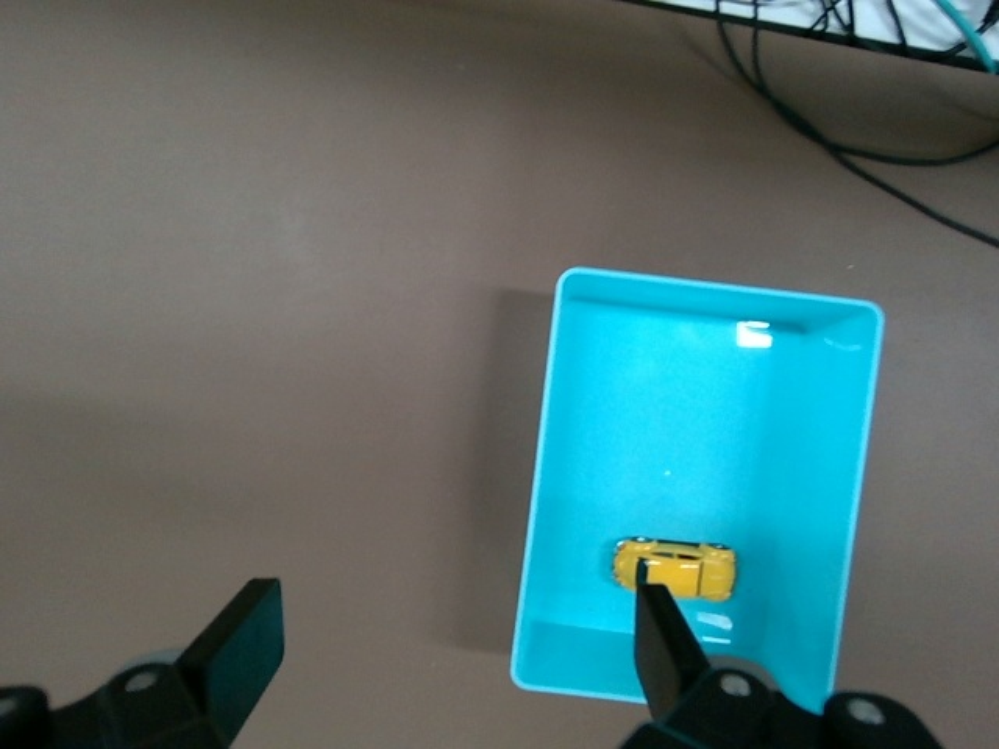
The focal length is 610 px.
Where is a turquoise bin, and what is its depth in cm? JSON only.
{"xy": [706, 412], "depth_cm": 53.8}
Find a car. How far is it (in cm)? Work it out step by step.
Location: (695, 570)
Edges: (614, 561), (734, 574)
Apparent span = sqrt((734 - 614)^2 + (574 - 561)^2) = 121 px
True span: about 10.3 cm
Distance from the camera = focal length * true span / apparent span = 610 * 10.3 / 121 = 51.9 cm
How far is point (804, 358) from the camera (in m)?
0.515
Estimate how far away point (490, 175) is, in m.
0.542
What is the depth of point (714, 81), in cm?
53.3
